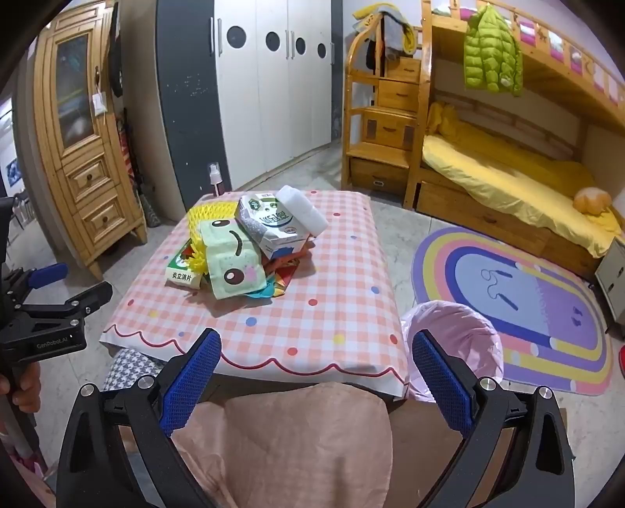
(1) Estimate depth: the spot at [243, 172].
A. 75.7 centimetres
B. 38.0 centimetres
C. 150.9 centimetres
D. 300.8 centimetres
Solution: C.
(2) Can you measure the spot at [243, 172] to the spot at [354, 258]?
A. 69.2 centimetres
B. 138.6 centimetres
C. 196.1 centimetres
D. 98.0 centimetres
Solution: B.
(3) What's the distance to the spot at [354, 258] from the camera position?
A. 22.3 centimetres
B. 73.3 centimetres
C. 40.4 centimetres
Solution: C.
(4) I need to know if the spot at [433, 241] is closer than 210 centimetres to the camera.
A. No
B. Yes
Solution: B.
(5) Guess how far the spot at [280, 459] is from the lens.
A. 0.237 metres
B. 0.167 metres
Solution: B.
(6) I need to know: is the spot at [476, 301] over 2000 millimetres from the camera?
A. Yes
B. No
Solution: B.
